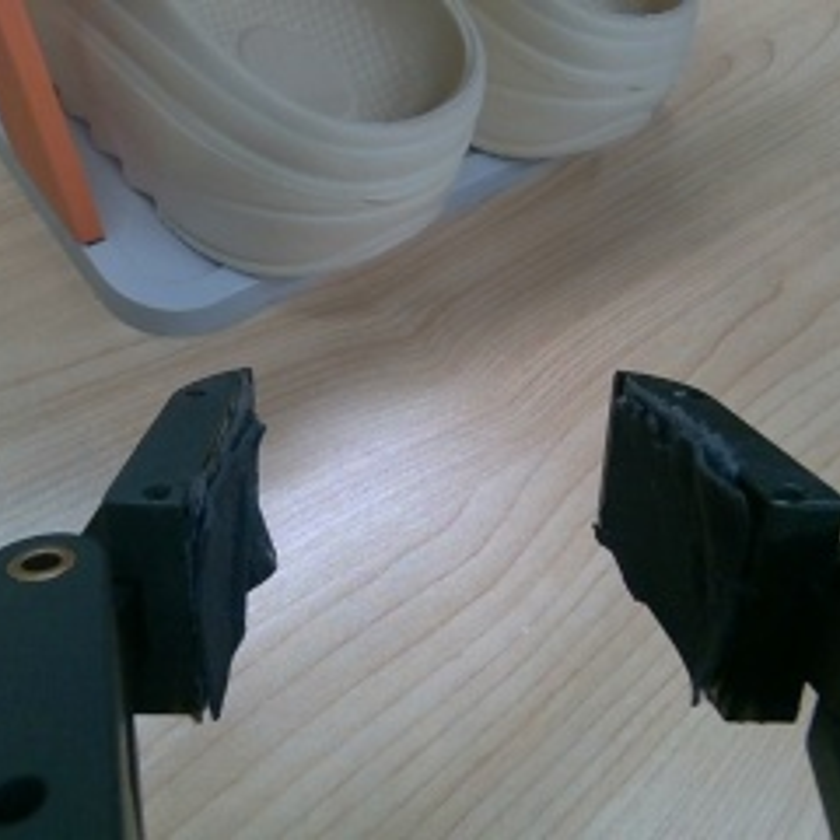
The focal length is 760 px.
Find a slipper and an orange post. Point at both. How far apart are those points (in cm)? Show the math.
Slipper: pixel (281, 113), depth ≈ 16.6 cm
Orange post: pixel (8, 33), depth ≈ 16.8 cm
Offset in the image plane ≈ 6.4 cm
Depth offset = 16.8 − 16.6 = 0.2 cm
Straight-line distance = √(offset in the image plane² + depth offset²) = √(6.4² + 0.2²) = 6.4 cm
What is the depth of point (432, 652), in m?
0.18
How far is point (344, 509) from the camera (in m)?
0.19
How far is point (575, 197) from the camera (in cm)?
26.8
